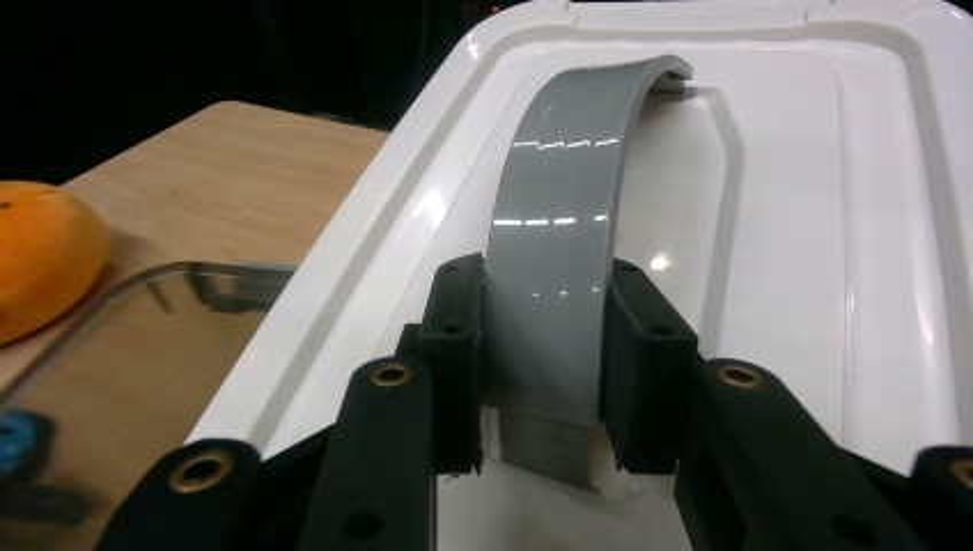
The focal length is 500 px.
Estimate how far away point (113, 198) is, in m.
0.545
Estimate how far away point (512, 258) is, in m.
0.095
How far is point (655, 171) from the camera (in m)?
0.170
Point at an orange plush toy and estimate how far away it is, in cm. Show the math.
Position in the image: (40, 260)
Edges: (56, 187), (56, 317)
Apparent span = 317 - 187 = 130 px
Physical span ≈ 10.5 cm
Distance from the camera = focal length * physical span / apparent span = 500 * 10.5 / 130 = 40.4 cm
